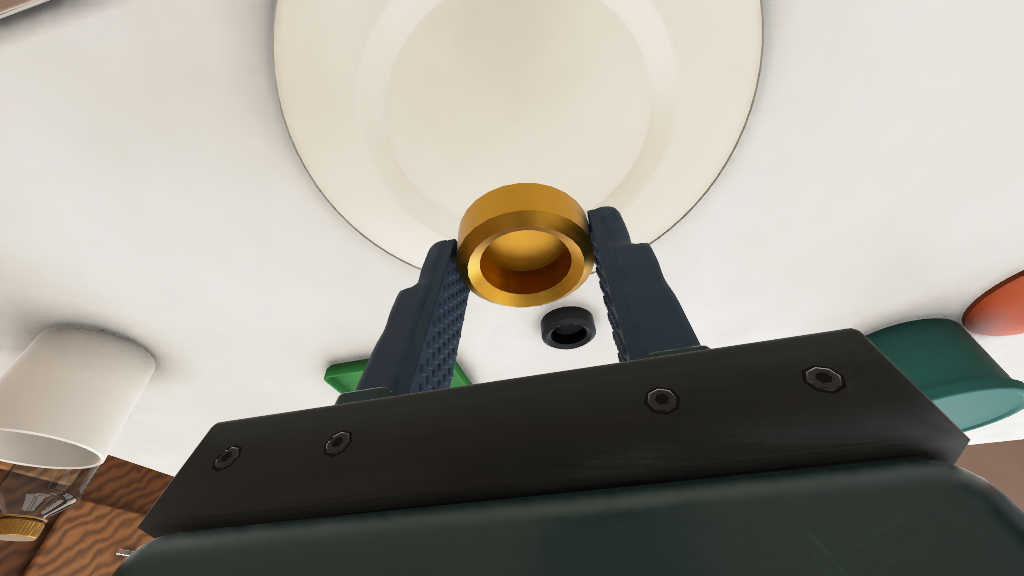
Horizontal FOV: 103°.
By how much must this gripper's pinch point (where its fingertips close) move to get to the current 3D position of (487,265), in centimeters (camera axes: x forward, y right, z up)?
(0.2, -1.4, -0.6)

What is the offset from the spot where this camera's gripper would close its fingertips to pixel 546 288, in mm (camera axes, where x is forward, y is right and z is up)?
(2, 8, -15)

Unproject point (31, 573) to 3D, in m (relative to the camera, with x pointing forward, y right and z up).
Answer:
(1.116, -1.308, -0.777)

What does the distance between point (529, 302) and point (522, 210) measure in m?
0.043

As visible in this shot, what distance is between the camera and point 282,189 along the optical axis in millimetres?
252

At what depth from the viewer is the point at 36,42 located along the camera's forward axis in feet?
0.616

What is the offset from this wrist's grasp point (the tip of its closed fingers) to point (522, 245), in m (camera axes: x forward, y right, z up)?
(0.000, -0.001, 0.001)

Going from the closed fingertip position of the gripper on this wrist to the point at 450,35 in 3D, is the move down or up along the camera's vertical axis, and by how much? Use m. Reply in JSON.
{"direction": "up", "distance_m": 0.100}

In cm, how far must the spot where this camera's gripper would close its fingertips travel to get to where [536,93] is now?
10.1

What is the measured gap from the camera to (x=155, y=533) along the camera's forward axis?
0.063 metres

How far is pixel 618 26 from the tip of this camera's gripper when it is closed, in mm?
118

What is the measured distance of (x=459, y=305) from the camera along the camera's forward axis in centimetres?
13.7

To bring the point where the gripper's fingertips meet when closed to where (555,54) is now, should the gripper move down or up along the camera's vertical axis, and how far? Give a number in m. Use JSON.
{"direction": "up", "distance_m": 0.096}

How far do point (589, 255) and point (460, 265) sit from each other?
44 millimetres

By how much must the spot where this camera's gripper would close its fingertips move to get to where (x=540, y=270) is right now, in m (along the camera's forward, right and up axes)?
(0.008, 0.006, -0.008)

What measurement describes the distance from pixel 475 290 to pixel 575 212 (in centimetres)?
4.5

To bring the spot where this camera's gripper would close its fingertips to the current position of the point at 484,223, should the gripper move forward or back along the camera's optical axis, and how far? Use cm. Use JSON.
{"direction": "back", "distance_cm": 2.5}

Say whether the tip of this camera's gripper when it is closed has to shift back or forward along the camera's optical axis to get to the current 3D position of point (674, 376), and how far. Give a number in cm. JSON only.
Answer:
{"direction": "back", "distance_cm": 9.2}

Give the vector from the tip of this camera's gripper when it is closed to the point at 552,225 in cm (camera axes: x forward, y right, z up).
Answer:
(-2.6, 0.7, 0.4)

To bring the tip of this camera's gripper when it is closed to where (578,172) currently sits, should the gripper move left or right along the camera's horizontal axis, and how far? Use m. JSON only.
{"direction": "right", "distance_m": 0.035}
